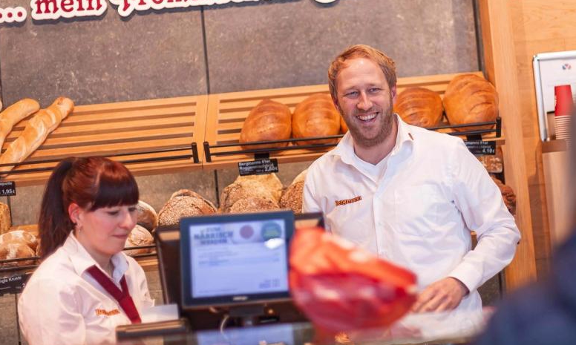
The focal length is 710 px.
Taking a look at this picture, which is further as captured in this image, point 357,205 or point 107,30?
point 107,30

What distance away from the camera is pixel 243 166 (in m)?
2.89

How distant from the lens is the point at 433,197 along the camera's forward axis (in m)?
2.25

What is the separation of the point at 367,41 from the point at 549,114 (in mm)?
929

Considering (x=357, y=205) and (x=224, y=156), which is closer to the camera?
(x=357, y=205)

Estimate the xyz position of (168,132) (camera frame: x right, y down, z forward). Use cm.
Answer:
(-53, -18, 312)

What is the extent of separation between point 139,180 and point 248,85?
2.31 ft

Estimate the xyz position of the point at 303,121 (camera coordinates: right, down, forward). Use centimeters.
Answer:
(7, -22, 302)

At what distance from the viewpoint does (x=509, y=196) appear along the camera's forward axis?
300 centimetres

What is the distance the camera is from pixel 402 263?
2.24 meters

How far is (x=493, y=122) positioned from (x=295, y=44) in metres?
1.08

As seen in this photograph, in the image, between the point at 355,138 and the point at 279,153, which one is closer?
the point at 355,138

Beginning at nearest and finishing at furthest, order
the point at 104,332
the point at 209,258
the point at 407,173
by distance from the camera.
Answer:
the point at 209,258
the point at 104,332
the point at 407,173

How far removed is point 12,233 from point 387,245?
165cm

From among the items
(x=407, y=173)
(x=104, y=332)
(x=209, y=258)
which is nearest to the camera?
(x=209, y=258)

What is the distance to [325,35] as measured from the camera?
3481 millimetres

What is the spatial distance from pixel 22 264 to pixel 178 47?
1275mm

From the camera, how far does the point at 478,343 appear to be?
578mm

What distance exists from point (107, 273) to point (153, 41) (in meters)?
1.67

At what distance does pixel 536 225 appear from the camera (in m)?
3.34

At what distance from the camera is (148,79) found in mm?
3480

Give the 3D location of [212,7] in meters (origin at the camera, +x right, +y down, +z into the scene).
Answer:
(-0.37, -0.81, 3.47)

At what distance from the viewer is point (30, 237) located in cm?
300
